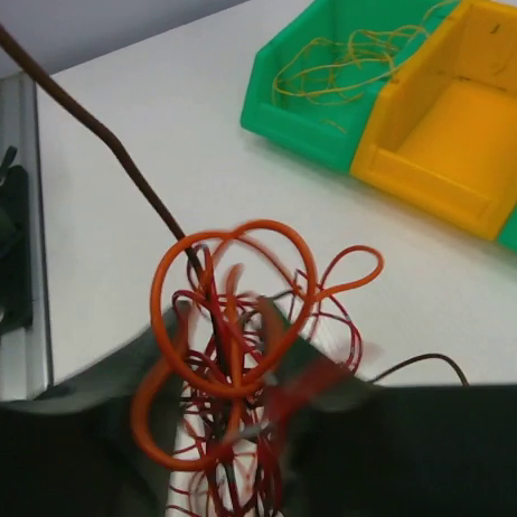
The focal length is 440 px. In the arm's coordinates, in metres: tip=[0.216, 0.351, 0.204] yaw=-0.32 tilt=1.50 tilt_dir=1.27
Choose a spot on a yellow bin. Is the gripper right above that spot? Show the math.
Yellow bin: at (464, 124)
Where the gripper would land: (281, 436)
Error right in the picture ≈ 0.183 m
Error up in the picture ≈ 0.251 m
Picture right, in the arm's axes = (cos(yaw), sin(yaw)) = (cos(-0.32), sin(-0.32)) = (0.949, -0.315)
Picture up, in the arm's axes = (-sin(yaw), cos(yaw)) = (0.315, 0.949)
Move = error right * picture right + error up * picture up = 0.183 * (0.949, -0.315) + 0.251 * (0.315, 0.949) = (0.253, 0.181) m
Target = tip + move = (0.216, 0.351) + (0.253, 0.181) = (0.469, 0.532) m
Distance to move = sqrt(0.253^2 + 0.181^2) = 0.311 m
Lined up (within 0.02 m)? 0.311 >= 0.02, so no
